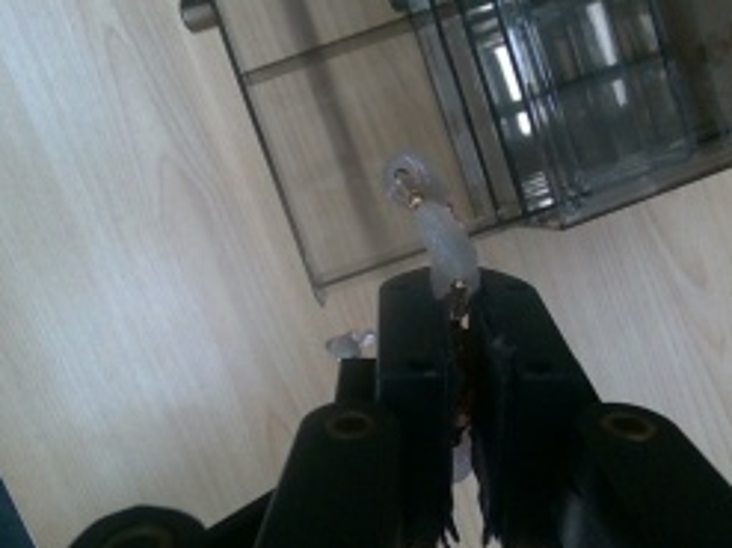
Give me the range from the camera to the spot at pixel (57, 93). Around 287 mm.
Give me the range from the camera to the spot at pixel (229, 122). Around 293 mm.
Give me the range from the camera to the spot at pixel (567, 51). Around 203 mm.
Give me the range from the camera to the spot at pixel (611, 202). Around 204 mm.
